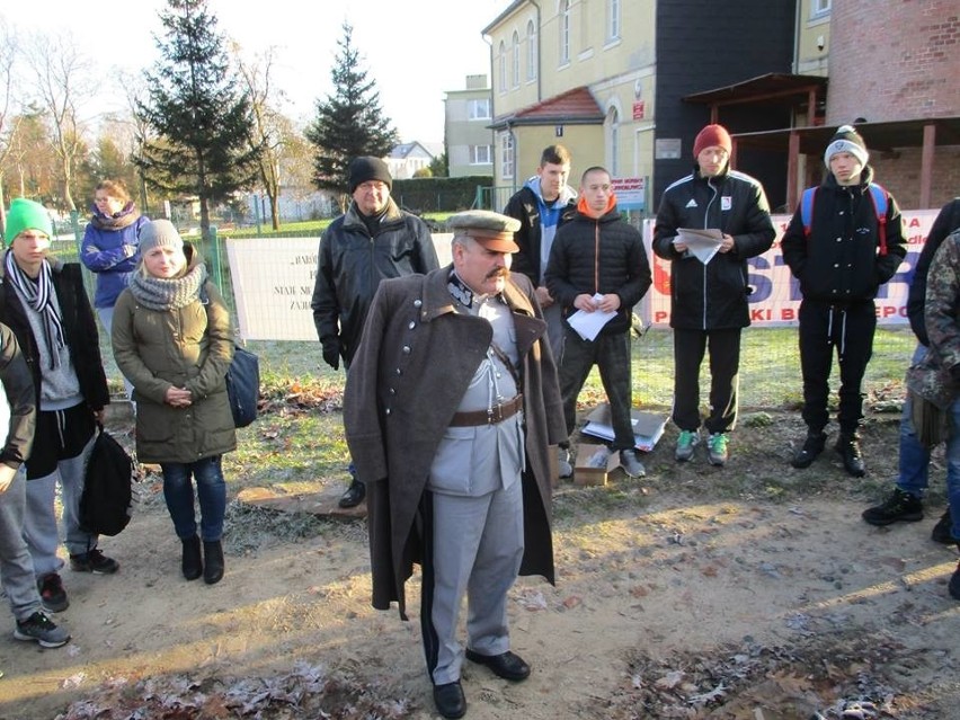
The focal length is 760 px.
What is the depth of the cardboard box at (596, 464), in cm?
525.0
